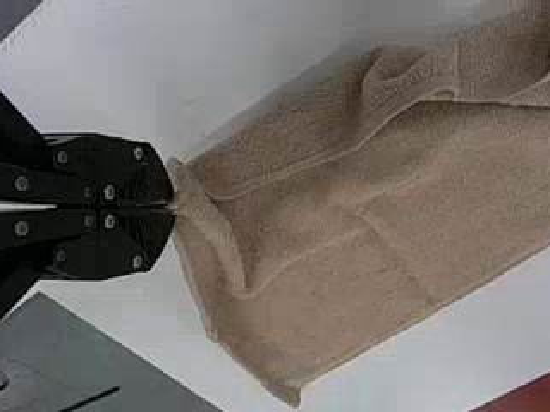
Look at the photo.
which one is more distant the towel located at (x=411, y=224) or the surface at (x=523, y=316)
The surface at (x=523, y=316).

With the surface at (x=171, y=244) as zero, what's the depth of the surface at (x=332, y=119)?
-0.05 m.

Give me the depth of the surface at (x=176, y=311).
0.36 m.

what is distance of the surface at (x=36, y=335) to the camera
1.54 m.

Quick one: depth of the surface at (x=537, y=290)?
0.37 m.

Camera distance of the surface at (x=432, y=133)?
0.27 m.

